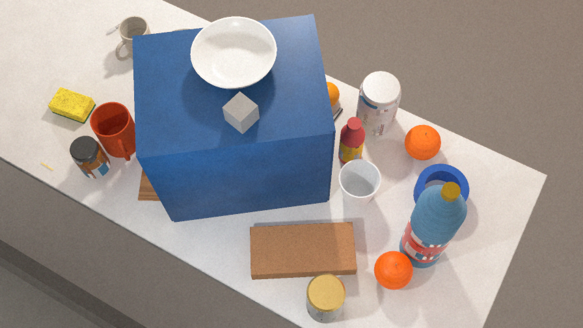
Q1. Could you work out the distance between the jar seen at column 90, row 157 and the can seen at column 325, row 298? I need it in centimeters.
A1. 58

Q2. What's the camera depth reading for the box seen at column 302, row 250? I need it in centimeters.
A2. 128

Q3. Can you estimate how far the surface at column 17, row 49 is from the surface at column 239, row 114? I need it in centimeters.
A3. 81

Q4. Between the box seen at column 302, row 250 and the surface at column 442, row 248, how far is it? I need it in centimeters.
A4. 28

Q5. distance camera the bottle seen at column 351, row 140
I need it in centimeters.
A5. 130

